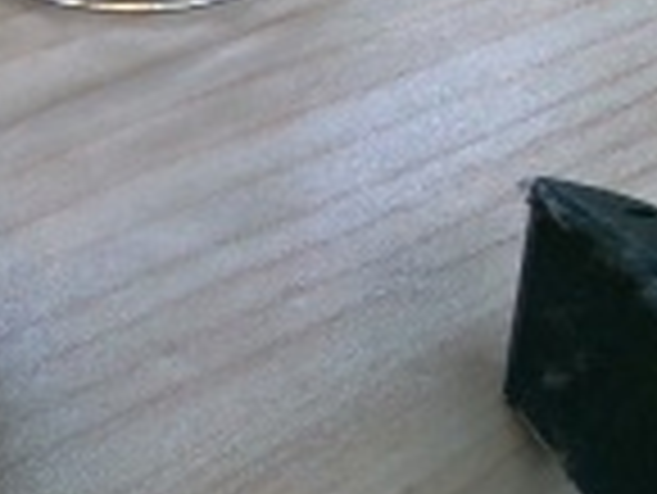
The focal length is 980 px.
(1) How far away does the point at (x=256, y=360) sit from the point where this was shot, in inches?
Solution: I'd estimate 4.2 in.
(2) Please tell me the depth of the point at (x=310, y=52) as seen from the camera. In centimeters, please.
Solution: 12.7 cm or so.
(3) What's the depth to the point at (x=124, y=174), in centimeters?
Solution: Its depth is about 11.5 cm.
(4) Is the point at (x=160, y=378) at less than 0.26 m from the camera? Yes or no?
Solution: yes
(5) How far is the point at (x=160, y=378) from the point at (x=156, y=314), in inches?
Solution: Approximately 0.3 in.
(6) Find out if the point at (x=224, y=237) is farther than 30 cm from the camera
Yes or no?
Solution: no
